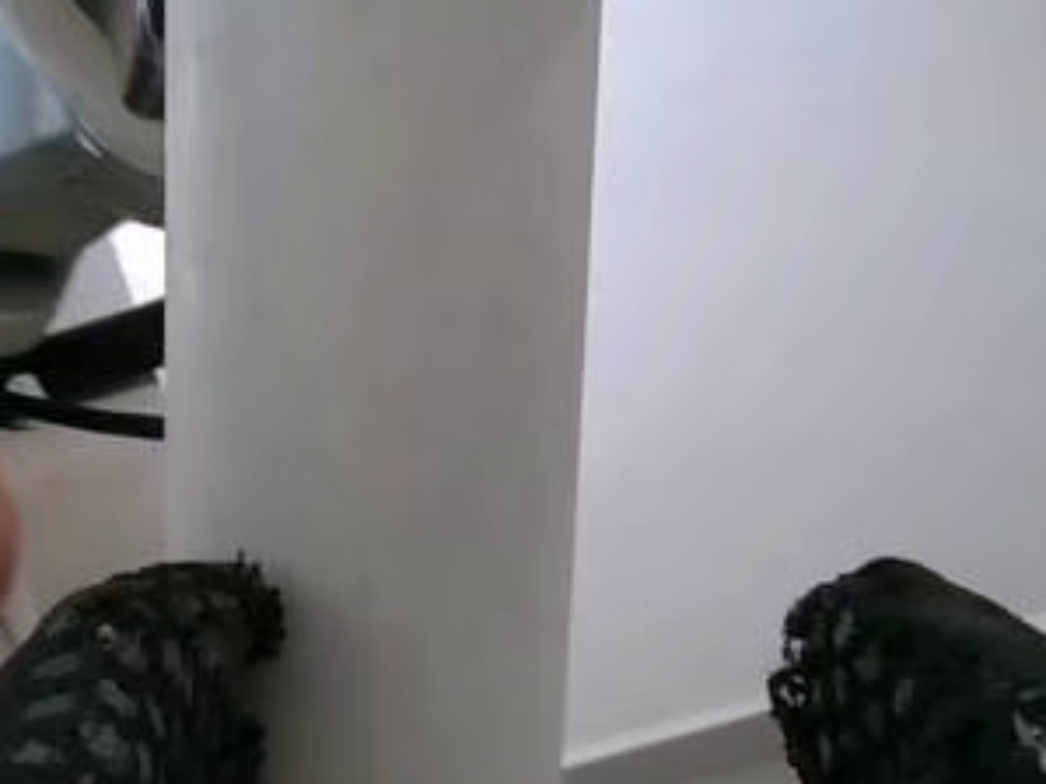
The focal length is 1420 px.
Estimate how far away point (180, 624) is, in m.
0.091
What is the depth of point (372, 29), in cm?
10.3
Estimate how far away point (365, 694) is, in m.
0.105
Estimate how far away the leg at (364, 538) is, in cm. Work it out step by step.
Real size: about 3.3 cm
Opposite edges: (169, 533), (571, 544)
Size in pixels = sqrt((571 - 169)^2 + (544 - 533)^2) = 402 px
Depth = focal length * real size / size in pixels = 1420 * 3.3 / 402 = 11.7 cm
